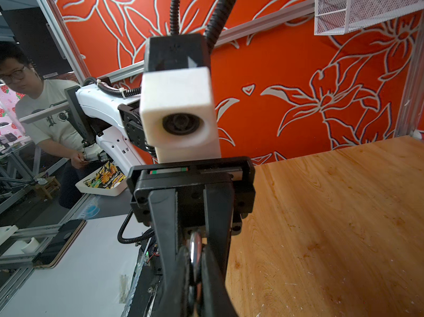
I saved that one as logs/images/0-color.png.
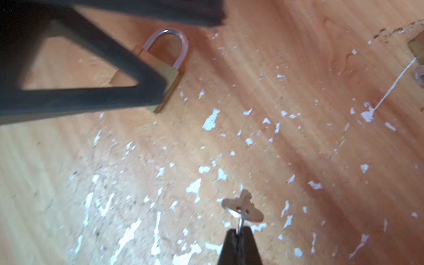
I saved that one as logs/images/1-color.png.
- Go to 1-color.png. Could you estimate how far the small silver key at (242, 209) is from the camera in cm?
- about 18.9cm
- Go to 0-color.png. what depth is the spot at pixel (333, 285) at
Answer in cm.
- about 35.1cm
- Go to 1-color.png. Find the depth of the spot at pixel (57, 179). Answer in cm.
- about 21.4cm
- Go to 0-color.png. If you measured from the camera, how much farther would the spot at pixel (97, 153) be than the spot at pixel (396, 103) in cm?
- about 54.5cm
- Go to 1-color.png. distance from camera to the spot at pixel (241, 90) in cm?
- about 20.7cm
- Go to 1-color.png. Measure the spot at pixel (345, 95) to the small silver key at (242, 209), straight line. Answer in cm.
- about 13.1cm
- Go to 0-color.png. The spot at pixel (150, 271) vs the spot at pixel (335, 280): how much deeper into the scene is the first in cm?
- about 7.9cm
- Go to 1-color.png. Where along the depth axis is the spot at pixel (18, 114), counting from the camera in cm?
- about 10.4cm
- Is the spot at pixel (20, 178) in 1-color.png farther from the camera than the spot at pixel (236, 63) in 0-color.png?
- nope
